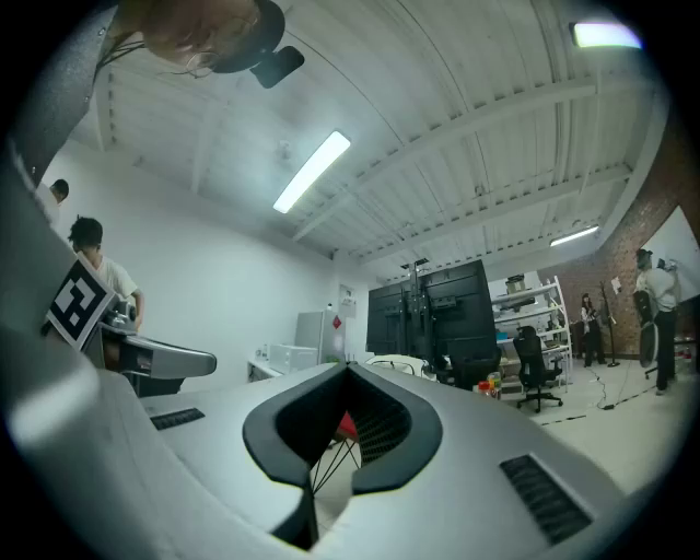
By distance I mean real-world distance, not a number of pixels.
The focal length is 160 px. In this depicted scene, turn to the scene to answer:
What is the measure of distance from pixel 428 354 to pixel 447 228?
2.310 metres

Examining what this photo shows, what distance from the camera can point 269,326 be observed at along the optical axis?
2198mm

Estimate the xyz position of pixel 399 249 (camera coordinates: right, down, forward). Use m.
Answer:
(0.971, -0.572, 3.108)

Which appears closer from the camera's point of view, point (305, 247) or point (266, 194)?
point (266, 194)

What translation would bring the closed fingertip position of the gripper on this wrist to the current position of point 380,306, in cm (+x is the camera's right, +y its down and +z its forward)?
(33.9, 24.9, 167.2)

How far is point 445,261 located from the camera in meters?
3.764

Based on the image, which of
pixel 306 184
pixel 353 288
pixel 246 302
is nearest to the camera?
pixel 306 184

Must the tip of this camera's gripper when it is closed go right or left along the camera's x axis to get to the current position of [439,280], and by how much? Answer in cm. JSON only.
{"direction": "right", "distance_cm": 79.5}

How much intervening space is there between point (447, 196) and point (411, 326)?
1960mm

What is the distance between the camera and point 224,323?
1799mm

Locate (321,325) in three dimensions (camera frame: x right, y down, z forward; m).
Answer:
(-0.386, 0.618, 2.150)

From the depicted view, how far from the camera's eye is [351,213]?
254.6 centimetres

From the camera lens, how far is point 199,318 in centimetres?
159.0

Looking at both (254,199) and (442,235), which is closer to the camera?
(254,199)

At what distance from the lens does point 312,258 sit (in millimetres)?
3050

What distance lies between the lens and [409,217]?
254.1cm

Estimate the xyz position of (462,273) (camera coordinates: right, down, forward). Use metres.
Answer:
(0.931, -0.044, 1.217)

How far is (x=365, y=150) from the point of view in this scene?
156.4cm

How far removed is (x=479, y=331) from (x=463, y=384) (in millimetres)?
929

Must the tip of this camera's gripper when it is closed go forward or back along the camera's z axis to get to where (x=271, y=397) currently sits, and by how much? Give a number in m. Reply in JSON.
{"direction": "back", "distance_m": 0.044}

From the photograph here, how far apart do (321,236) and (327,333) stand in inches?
72.45

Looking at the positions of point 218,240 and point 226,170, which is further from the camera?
point 218,240

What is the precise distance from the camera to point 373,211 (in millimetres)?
2330

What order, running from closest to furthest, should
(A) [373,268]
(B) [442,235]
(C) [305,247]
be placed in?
(B) [442,235] → (C) [305,247] → (A) [373,268]

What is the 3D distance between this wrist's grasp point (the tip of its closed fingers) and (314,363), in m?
1.662

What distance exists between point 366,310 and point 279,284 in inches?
76.18

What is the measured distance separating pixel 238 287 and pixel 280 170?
165.3cm
